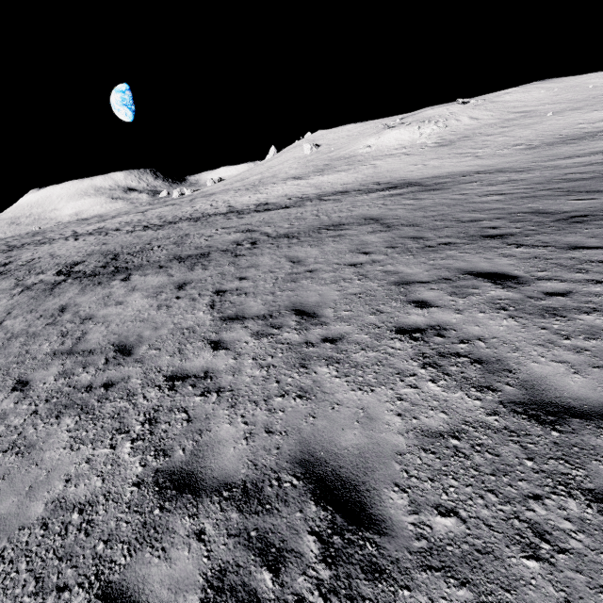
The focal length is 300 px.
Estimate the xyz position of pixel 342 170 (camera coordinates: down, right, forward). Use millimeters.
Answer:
(-17683, 5514, 40562)

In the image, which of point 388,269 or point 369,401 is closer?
point 369,401

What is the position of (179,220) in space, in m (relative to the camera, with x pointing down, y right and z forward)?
(-8.57, -12.98, 32.06)

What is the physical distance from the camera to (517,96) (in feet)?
162

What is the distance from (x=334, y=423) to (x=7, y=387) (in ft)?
22.6

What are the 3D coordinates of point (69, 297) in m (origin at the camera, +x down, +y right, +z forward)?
(-0.17, -9.12, 11.84)

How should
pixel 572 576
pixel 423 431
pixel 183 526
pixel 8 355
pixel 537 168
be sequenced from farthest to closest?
pixel 537 168 > pixel 8 355 > pixel 423 431 > pixel 183 526 > pixel 572 576

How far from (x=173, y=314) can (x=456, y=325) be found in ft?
22.1

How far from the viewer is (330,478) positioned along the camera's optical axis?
3.06 m

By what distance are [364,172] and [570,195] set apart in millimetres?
26589

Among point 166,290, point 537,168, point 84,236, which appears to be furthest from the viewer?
point 84,236

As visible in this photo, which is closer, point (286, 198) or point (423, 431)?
point (423, 431)

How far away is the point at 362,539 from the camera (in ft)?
8.20

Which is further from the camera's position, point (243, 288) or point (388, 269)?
point (243, 288)

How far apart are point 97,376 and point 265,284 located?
4.65m

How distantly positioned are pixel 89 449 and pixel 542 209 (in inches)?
549

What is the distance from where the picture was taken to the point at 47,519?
10.7 feet

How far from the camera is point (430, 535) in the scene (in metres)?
2.43

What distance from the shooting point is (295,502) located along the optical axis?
290cm

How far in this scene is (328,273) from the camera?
8.70 m

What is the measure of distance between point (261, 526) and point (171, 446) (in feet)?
5.69

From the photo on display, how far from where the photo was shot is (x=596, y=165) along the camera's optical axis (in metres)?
16.0

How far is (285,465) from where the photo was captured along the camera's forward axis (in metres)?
3.30
